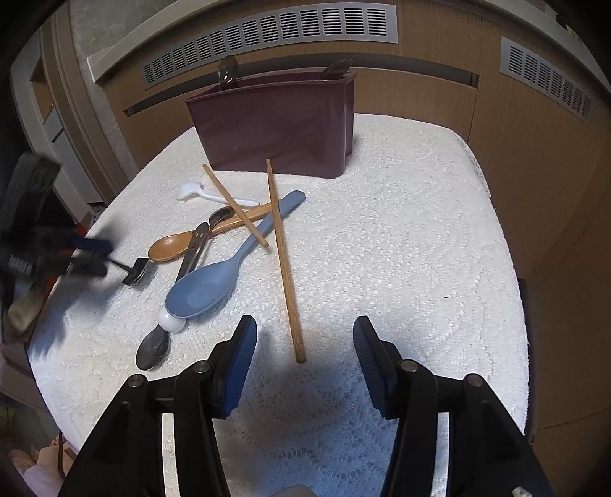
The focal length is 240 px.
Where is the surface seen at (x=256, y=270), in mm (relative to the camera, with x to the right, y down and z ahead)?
(-36, 8, 175)

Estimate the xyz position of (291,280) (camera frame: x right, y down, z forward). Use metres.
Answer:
(-0.009, 0.015, 0.165)

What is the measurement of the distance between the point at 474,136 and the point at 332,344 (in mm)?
463

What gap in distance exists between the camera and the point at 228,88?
237 mm

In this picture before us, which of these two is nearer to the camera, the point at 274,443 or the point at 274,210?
the point at 274,443

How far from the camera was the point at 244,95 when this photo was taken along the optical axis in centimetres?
18.3

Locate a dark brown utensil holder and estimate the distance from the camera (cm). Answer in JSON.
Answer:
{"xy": [275, 130], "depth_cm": 20.9}

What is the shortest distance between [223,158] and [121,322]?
21.8 cm

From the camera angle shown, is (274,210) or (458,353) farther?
(274,210)

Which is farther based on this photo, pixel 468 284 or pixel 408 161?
pixel 408 161

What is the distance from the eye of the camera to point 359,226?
0.623 feet

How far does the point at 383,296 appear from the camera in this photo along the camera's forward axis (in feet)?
0.49

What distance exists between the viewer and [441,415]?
96 millimetres

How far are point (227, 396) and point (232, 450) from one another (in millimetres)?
70

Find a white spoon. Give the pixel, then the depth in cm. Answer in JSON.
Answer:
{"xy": [198, 190], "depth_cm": 24.4}

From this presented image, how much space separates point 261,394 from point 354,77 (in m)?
0.28

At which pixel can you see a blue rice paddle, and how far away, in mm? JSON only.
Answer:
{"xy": [202, 290], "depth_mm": 152}

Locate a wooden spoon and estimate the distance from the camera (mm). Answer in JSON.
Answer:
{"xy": [172, 248], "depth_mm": 192}

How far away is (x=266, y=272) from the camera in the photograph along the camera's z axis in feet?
0.57

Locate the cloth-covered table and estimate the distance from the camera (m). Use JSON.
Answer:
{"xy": [419, 229], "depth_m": 0.181}

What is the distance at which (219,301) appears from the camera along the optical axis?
0.15 metres

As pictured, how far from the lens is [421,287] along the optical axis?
14.9 centimetres
